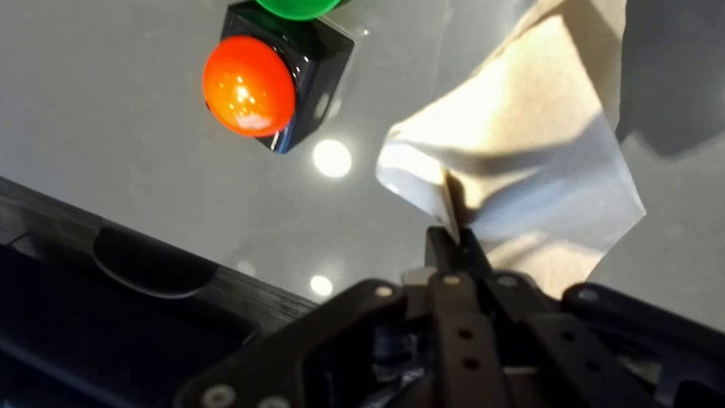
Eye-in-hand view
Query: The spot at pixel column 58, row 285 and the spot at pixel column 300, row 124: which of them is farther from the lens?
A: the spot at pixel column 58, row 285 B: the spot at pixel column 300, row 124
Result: A
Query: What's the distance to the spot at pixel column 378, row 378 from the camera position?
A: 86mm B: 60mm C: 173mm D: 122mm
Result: D
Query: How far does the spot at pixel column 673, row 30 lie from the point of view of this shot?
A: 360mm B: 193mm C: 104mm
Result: A
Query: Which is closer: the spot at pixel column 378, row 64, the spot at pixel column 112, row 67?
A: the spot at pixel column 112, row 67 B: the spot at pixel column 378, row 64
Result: B
